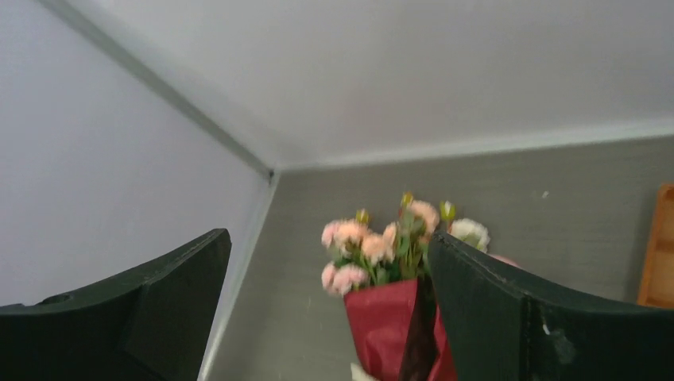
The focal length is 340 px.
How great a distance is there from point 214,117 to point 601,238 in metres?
0.904

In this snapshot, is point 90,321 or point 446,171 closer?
point 90,321

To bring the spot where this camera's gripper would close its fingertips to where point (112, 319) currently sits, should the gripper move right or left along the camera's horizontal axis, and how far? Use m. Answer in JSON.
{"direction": "left", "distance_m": 0.043}

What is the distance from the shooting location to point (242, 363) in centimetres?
81.0

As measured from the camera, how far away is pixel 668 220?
511 millimetres

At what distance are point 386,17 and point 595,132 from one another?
43.8 cm

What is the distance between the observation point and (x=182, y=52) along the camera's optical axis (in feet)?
2.458

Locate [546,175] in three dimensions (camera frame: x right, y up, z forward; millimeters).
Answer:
(406, 36, 649)

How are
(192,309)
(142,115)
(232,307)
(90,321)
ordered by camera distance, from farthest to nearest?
1. (232,307)
2. (142,115)
3. (192,309)
4. (90,321)

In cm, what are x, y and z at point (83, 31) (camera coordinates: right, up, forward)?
(-53.7, 35.3, 73.3)

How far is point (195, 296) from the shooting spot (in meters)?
0.112

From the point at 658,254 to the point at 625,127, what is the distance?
233 millimetres

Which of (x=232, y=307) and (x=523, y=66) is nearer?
(x=523, y=66)

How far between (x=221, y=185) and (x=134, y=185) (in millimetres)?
246

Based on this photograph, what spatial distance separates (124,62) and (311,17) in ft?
1.633

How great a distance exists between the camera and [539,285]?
0.084 m

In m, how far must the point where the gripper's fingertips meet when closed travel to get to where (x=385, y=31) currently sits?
0.515

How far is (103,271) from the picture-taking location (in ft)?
2.461

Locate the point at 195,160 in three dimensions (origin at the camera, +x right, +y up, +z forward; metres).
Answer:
(-0.378, 0.094, 0.942)

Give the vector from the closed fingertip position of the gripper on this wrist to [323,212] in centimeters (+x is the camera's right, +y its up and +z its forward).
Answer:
(-2.3, -2.8, 76.1)

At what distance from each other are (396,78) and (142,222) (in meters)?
0.668

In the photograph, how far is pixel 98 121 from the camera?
75.3cm

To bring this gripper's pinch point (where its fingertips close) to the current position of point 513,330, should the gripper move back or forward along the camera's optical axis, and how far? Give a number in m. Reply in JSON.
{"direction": "back", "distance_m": 0.070}

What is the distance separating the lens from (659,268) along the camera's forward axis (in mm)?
491

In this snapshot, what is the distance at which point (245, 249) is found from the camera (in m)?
1.070

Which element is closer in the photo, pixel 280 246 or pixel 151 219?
pixel 151 219

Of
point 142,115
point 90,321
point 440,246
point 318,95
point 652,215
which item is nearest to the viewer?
point 90,321
